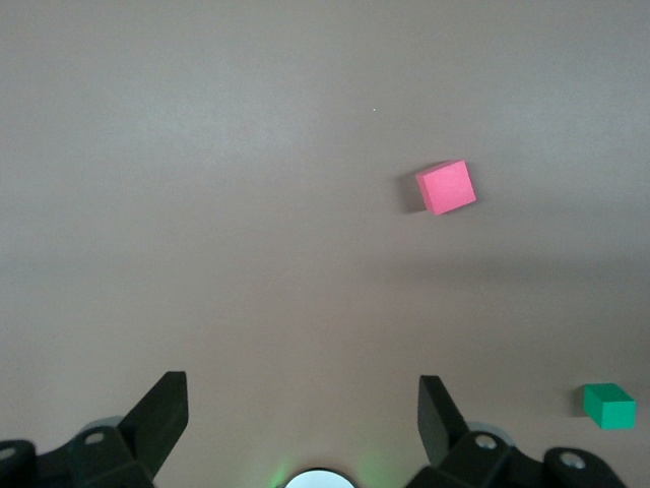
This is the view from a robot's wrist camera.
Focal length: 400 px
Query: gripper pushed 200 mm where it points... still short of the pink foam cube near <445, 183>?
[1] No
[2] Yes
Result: 2
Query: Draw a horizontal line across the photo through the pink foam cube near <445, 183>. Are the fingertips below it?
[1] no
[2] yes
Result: 2
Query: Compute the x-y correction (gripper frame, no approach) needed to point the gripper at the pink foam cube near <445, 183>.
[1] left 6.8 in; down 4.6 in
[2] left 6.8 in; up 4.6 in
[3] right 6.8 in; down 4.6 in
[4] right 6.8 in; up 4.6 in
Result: 4
